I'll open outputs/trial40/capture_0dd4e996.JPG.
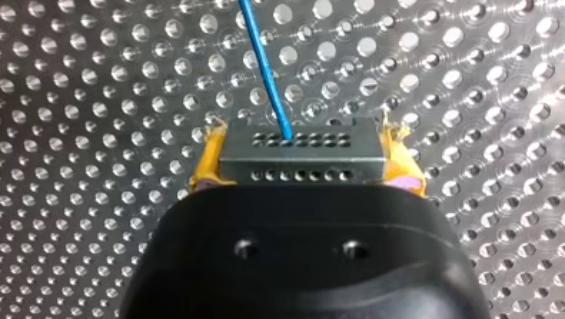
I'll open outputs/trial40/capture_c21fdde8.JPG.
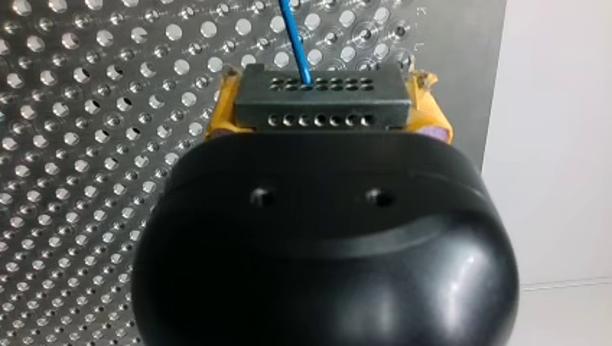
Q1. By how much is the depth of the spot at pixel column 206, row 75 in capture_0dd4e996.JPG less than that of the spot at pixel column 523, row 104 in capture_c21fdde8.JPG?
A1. 11.0 in

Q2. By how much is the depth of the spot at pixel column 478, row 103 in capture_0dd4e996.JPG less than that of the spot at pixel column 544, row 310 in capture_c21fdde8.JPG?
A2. 14.2 in

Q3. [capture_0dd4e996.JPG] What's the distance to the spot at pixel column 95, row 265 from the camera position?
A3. about 12.5 in

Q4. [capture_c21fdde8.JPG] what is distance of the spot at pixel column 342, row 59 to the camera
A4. about 10.2 in

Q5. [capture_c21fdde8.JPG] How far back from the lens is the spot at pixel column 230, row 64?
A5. about 10.1 in

